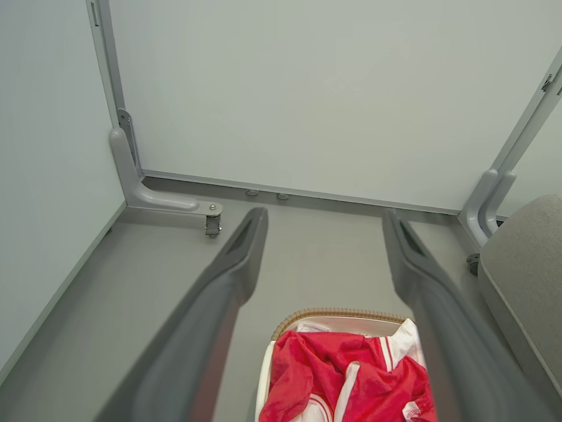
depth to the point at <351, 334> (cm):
43.6
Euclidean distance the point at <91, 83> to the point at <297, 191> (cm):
50.7
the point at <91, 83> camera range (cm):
50.1
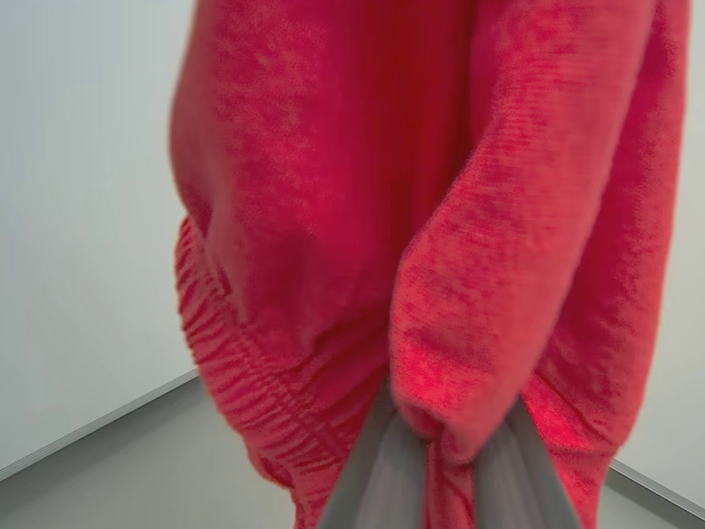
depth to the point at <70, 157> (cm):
52.2
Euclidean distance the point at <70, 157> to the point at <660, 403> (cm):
78.5
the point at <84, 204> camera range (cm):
55.3
